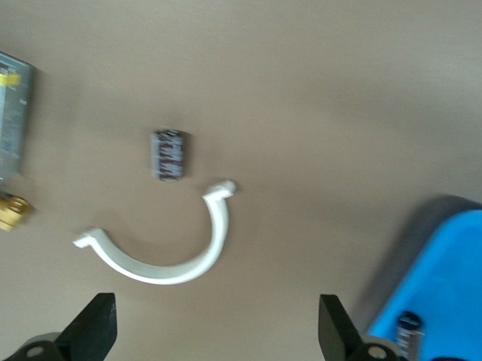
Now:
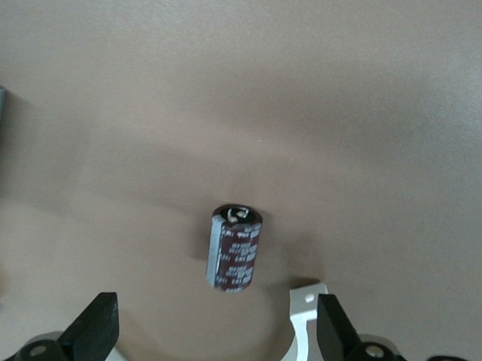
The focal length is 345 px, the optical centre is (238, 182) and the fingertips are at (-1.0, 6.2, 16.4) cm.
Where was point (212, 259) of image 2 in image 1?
[154, 160]
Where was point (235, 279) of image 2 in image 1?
[169, 172]
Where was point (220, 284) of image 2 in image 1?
[160, 175]
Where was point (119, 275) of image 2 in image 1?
[106, 183]
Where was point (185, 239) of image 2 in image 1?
[143, 155]
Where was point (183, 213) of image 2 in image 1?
[140, 138]
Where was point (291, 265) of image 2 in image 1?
[209, 169]
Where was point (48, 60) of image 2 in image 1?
[56, 47]
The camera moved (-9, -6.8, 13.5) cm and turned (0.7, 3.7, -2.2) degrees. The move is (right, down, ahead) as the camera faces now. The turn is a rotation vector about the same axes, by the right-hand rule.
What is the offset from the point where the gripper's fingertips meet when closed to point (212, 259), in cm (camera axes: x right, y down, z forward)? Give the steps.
Same point in image 1: (154, 160)
Lens distortion: small
Corrected for the turn = (154, 160) rotated by (-0.7, -3.7, 2.2) degrees = (131, 160)
Disparity in y = 160 - 259 = -99 px
Pixels from centre = 160 - 182 = -22 px
Depth = (focal length · move down - pixels from centre · move ahead) / disparity = (345 · (-6.8) - (-22) · 13.5) / (-99) = (-2346 - (-297)) / (-99) = -2049 / (-99) = 20.7 cm
Right of the camera = (x - centre x) · depth / focal length = (212 - 238) · 20.7 / 345 = -1.6 cm
Down from the camera = (y - centre y) · depth / focal length = (259 - 182) · 20.7 / 345 = 4.6 cm
Offset = (right, down, depth) - fingertips = (-1.6, 4.6, 20.7) - (-1.0, 6.2, 16.4) = (-0.6, -1.6, 4.3) cm
Would the fingertips close on that exact spot? no
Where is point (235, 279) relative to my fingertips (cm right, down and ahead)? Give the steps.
Same point in image 1: (169, 172)
Lens distortion: small
Corrected for the turn = (169, 172) rotated by (-0.7, -3.7, 2.2) degrees = (146, 173)
Disparity in y = 173 - 279 = -106 px
Pixels from centre = 173 - 182 = -9 px
Depth = (focal length · move down - pixels from centre · move ahead) / disparity = (345 · (-6.8) - (-9) · 13.5) / (-106) = (-2346 - (-121.5)) / (-106) = -2224.5 / (-106) = 21.0 cm
Right of the camera = (x - centre x) · depth / focal length = (235 - 238) · 21.0 / 345 = -0.2 cm
Down from the camera = (y - centre y) · depth / focal length = (279 - 182) · 21.0 / 345 = 5.9 cm
Offset = (right, down, depth) - fingertips = (-0.2, 5.9, 21.0) - (-1.0, 6.2, 16.4) = (0.8, -0.3, 4.6) cm
Would the fingertips close on that exact spot? no
